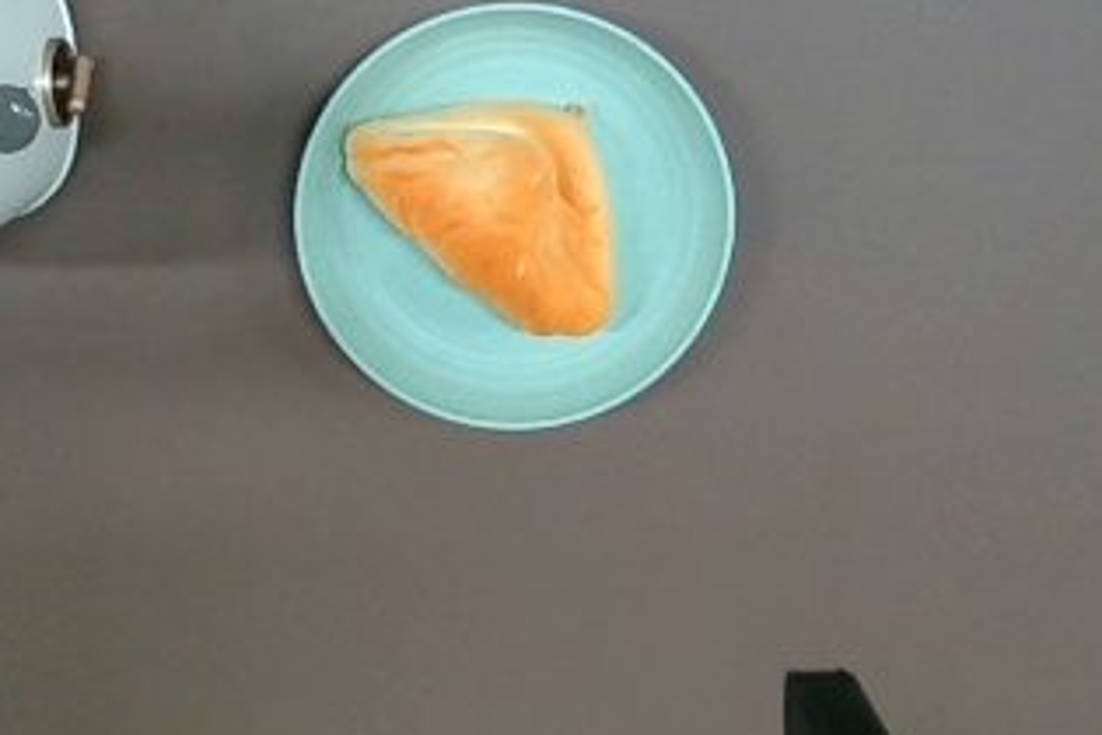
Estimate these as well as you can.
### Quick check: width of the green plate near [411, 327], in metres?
About 0.198 m across.

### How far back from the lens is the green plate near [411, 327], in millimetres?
Estimated at 636 mm.

